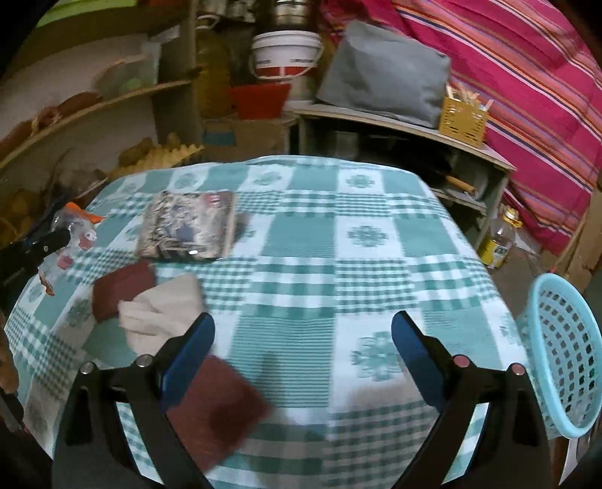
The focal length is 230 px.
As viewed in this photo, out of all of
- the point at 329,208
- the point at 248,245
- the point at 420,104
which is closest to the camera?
the point at 248,245

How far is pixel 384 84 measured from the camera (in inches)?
23.57

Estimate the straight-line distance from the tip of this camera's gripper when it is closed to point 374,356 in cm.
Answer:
7.9

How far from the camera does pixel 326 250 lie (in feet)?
0.828

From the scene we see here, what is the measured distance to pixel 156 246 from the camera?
0.221 meters

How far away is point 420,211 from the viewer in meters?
0.314

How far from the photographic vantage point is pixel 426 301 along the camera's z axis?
195mm

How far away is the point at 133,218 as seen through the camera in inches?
11.91

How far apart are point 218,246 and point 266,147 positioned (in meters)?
0.529

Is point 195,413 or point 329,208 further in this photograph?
point 329,208

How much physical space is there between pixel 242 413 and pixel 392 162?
91.5 cm

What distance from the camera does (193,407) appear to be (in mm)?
113

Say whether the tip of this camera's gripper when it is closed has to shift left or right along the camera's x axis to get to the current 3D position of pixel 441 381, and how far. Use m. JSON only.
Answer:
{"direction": "right", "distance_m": 0.047}

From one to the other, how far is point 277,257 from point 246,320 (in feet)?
0.264

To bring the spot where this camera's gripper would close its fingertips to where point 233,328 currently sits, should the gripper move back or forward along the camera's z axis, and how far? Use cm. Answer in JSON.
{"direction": "forward", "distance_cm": 4.8}

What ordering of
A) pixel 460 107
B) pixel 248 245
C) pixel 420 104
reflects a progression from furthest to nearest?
pixel 420 104, pixel 460 107, pixel 248 245

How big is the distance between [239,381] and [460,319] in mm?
200

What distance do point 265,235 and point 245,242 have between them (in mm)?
25

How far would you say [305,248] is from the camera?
0.836 feet

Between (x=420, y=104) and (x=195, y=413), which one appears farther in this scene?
(x=420, y=104)

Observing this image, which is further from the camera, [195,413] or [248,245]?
[248,245]

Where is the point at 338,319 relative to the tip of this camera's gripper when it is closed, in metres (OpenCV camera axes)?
(0.029, 0.025, 0.057)

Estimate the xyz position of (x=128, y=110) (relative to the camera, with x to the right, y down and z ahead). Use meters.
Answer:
(-0.665, -0.522, 0.582)

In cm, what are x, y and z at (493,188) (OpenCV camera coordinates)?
(66.3, -20.1, 57.6)

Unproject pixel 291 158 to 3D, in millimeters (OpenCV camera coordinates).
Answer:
(-20, -163, 407)

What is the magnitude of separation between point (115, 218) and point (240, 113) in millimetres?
600

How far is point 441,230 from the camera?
0.914 feet
